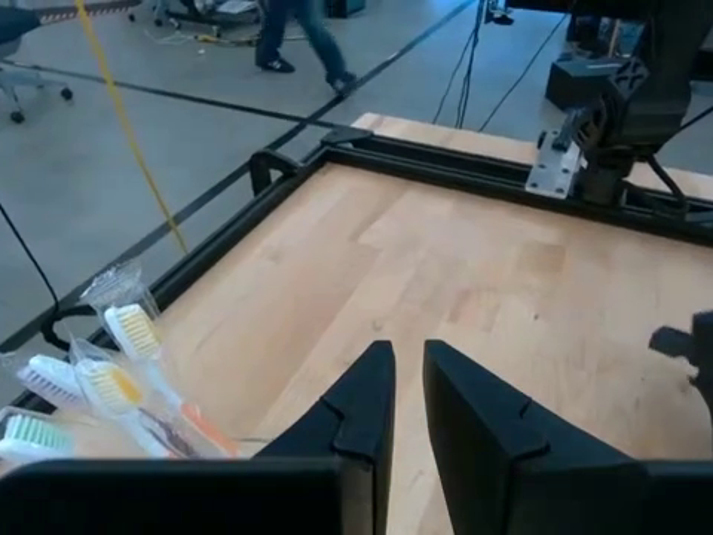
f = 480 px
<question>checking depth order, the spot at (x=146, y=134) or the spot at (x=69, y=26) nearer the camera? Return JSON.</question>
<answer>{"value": "spot at (x=146, y=134)"}</answer>
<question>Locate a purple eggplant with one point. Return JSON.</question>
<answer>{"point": null}</answer>
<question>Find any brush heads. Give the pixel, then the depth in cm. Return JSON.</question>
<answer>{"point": [104, 378], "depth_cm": 20.0}</answer>
